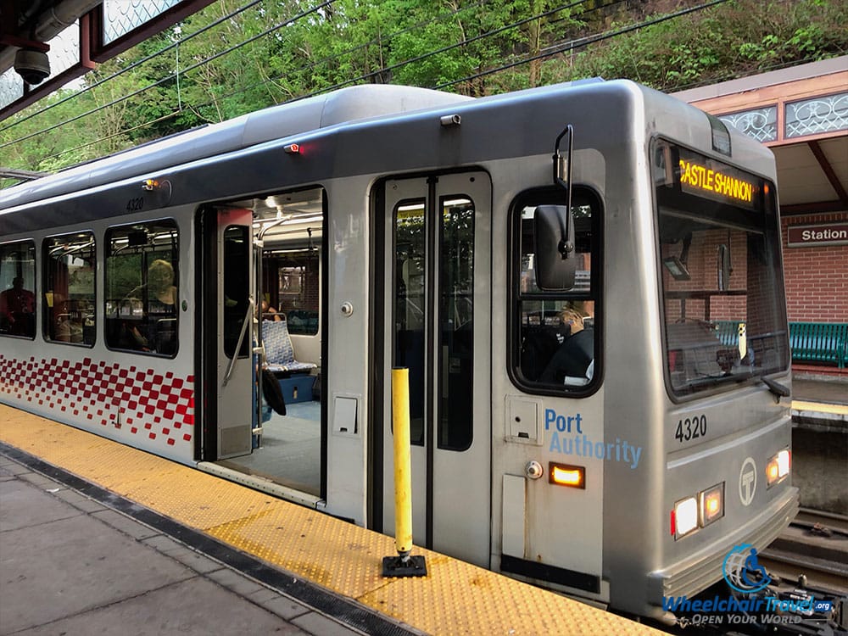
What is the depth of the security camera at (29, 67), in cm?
469.5
